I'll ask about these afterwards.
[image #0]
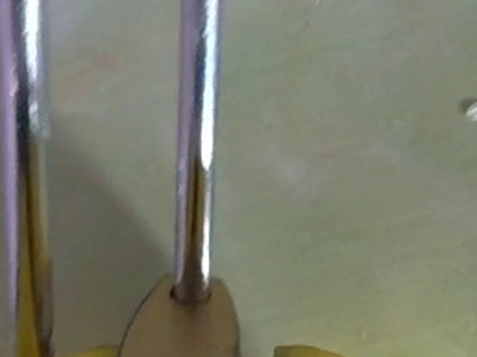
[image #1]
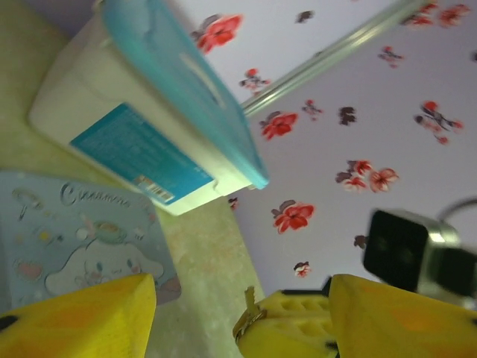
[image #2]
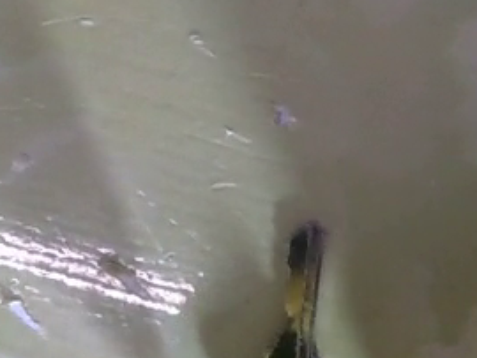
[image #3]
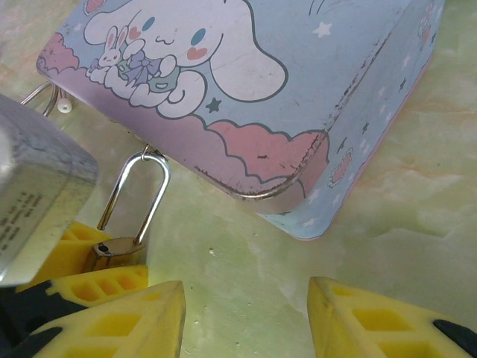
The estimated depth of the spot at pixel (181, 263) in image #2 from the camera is 3.8 inches.
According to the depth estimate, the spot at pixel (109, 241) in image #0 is 4.0 inches from the camera.
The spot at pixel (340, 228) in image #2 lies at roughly 3.5 inches from the camera.
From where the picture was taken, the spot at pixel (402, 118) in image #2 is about 3.3 inches away.
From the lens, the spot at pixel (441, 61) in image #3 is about 5.9 inches away.
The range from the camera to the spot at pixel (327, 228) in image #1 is 29.7 inches.
